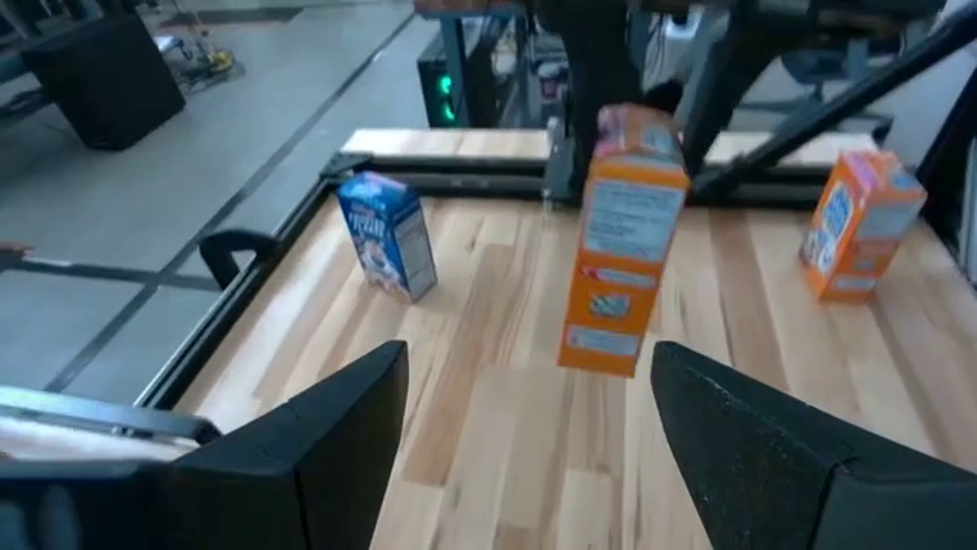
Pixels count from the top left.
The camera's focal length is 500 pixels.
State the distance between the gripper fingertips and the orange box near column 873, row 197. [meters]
0.422
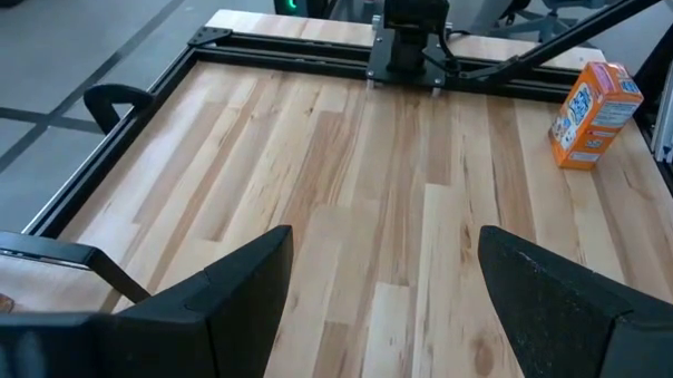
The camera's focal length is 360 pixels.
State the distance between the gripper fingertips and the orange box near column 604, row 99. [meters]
0.412
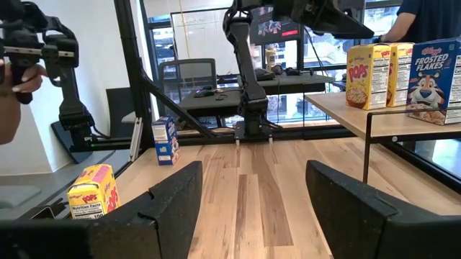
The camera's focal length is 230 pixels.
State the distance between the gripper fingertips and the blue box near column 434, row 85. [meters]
0.389
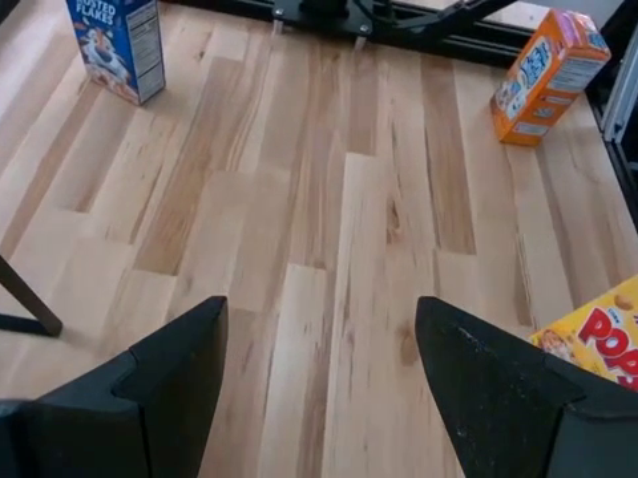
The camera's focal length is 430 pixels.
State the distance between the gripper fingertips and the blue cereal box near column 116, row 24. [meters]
0.378
